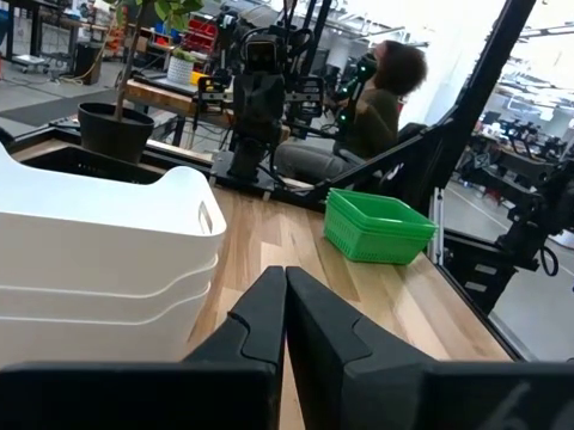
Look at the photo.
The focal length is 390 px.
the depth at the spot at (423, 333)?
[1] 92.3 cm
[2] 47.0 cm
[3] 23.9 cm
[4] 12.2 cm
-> 2
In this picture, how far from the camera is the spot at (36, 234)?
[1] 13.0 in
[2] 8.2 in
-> 2
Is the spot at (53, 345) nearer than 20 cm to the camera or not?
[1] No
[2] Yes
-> 1
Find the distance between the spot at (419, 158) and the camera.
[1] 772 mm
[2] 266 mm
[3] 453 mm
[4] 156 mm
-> 1
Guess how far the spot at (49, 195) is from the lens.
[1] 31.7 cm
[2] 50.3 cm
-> 1
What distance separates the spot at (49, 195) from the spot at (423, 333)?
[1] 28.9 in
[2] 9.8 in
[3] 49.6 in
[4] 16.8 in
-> 4
